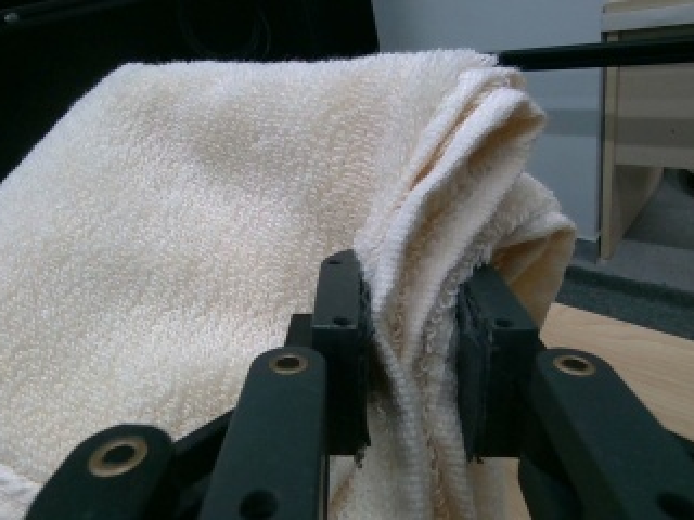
Operator: Say the depth of the point at (263, 102). No need to be exact.
Robot: 11 centimeters
Operator: Which is at a greater distance from the camera, the point at (63, 423) or the point at (658, 473)?
Robot: the point at (63, 423)
Operator: Work out how far the point at (688, 135) is from the camera's viewpoint. No need to be exact.
Robot: 114 centimeters
Operator: i need the depth for the point at (534, 74)
No need to be exact.
Robot: 126 centimeters
Operator: Give me the range from the camera to the point at (339, 172). No need to be exact.
Robot: 10 centimeters
